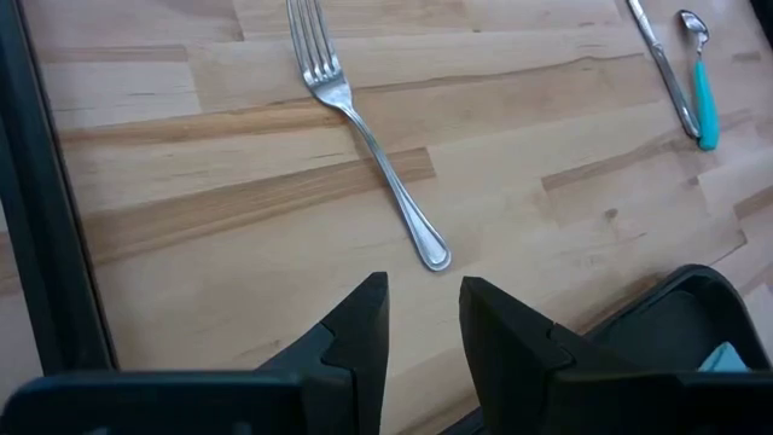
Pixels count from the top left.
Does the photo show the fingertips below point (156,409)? no
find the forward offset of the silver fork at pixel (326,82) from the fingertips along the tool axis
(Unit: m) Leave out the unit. 0.162
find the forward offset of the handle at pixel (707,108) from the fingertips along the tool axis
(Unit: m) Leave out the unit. 0.285
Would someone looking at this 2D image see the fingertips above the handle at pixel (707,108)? no
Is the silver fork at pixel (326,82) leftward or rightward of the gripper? left
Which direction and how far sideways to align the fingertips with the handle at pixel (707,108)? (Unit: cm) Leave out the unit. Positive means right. 28.9
